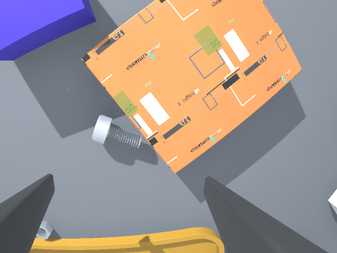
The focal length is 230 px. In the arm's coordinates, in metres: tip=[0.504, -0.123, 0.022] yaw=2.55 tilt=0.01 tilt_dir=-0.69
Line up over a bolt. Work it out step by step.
Bolt: at (106, 131)
Spot straight below the gripper: (130, 148)
Offset right in the image ≈ -0.019 m
Offset up in the image ≈ 0.022 m
Image right, in the arm's axes = (cos(yaw), sin(yaw)) = (cos(2.55), sin(2.55)) = (-0.830, 0.558)
Image up, in the arm's axes = (-sin(yaw), cos(yaw)) = (-0.558, -0.830)
Move = offset right · image right + offset up · image up = -0.019 · (-0.830, 0.558) + 0.022 · (-0.558, -0.830) = (0.003, -0.029) m
Goal = tip + move = (0.504, -0.123) + (0.003, -0.029) = (0.507, -0.152) m
Length of the move = √(0.003² + (-0.029)²) = 0.029 m
Already lined up (within 0.02 m)? 0.029 ≥ 0.02, so no
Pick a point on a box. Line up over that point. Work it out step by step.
Box: at (195, 62)
Spot straight below the gripper: (130, 148)
Offset right in the image ≈ 0.046 m
Offset up in the image ≈ 0.079 m
Image right, in the arm's axes = (cos(yaw), sin(yaw)) = (cos(2.55), sin(2.55)) = (-0.830, 0.558)
Image up, in the arm's axes = (-sin(yaw), cos(yaw)) = (-0.558, -0.830)
Move = offset right · image right + offset up · image up = 0.046 · (-0.830, 0.558) + 0.079 · (-0.558, -0.830) = (-0.082, -0.040) m
Goal = tip + move = (0.504, -0.123) + (-0.082, -0.040) = (0.422, -0.163) m
Length of the move = √((-0.082)² + (-0.040)²) = 0.091 m
Already lined up (within 0.02 m)? 0.091 ≥ 0.02, so no
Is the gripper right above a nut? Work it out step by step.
Nut: at (42, 233)
Spot straight below the gripper: (130, 148)
Offset right in the image ≈ -0.099 m
Offset up in the image ≈ -0.107 m
Image right, in the arm's axes = (cos(yaw), sin(yaw)) = (cos(2.55), sin(2.55)) = (-0.830, 0.558)
Image up, in the arm's axes = (-sin(yaw), cos(yaw)) = (-0.558, -0.830)
Move = offset right · image right + offset up · image up = -0.099 · (-0.830, 0.558) + (-0.107) · (-0.558, -0.830) = (0.142, 0.034) m
Goal = tip + move = (0.504, -0.123) + (0.142, 0.034) = (0.646, -0.089) m
Length of the move = √(0.142² + 0.034²) = 0.146 m
Lined up (within 0.02 m)? 0.146 ≥ 0.02, so no
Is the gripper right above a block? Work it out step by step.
Block: at (31, 12)
Spot straight below the gripper: (130, 148)
Offset right in the image ≈ -0.069 m
Offset up in the image ≈ 0.112 m
Image right, in the arm's axes = (cos(yaw), sin(yaw)) = (cos(2.55), sin(2.55)) = (-0.830, 0.558)
Image up, in the arm's axes = (-sin(yaw), cos(yaw)) = (-0.558, -0.830)
Move = offset right · image right + offset up · image up = -0.069 · (-0.830, 0.558) + 0.112 · (-0.558, -0.830) = (-0.005, -0.131) m
Goal = tip + move = (0.504, -0.123) + (-0.005, -0.131) = (0.499, -0.254) m
Length of the move = √((-0.005)² + (-0.131)²) = 0.131 m
Lined up (within 0.02 m)? 0.131 ≥ 0.02, so no
